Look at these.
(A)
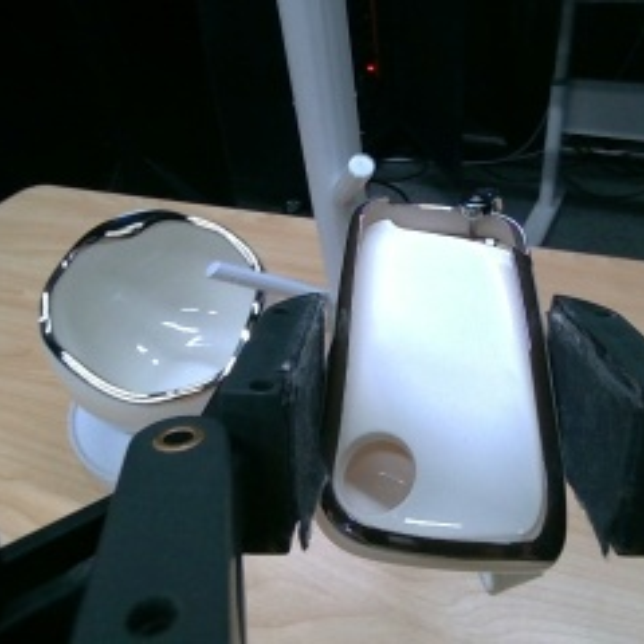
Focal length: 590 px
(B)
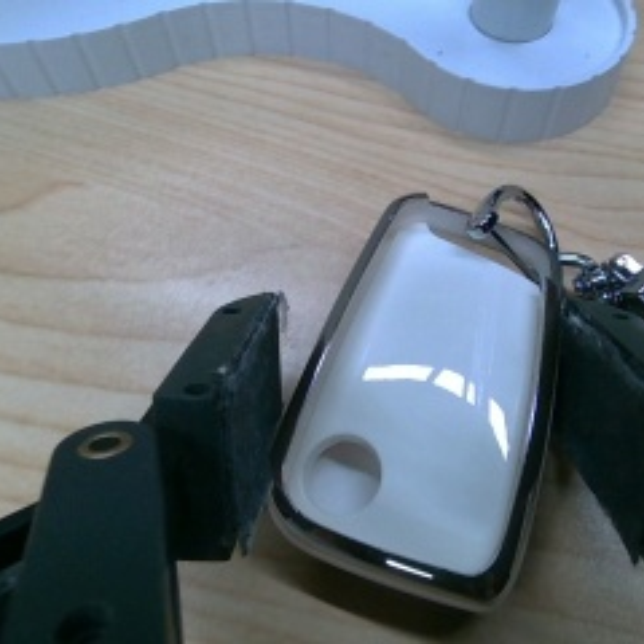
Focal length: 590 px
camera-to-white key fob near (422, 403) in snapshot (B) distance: 3.8 inches
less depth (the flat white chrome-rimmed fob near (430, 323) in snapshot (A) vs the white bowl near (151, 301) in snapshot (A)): the flat white chrome-rimmed fob
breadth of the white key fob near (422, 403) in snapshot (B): 1.6 inches
